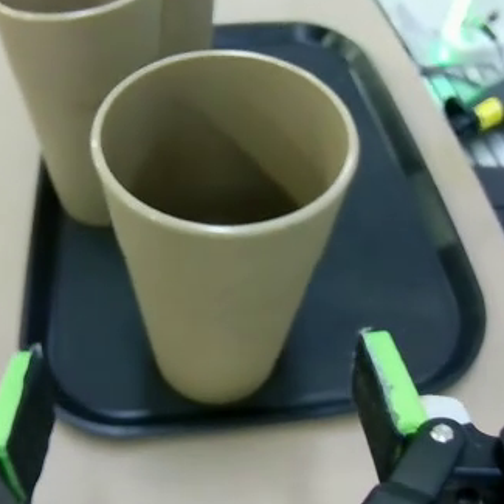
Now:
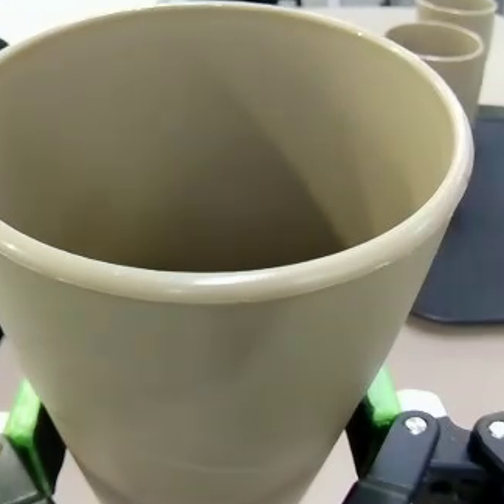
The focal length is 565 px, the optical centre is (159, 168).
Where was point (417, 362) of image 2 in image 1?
[80, 492]
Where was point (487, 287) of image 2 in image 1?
hidden
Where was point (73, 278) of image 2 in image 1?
moved
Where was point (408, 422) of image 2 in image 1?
on the gripper
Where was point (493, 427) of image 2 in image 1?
on the gripper
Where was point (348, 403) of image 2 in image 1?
on the gripper
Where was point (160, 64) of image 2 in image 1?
out of view
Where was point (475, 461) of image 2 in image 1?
on the gripper
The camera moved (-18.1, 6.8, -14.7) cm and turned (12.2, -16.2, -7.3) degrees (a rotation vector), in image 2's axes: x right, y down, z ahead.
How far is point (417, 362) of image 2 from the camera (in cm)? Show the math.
Same point in image 1: (80, 492)
Lens distortion: too large to triangulate
Depth ≈ 35.7 cm
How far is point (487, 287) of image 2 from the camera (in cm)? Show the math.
Same point in image 1: hidden, so can't triangulate
Depth ≈ 39.5 cm
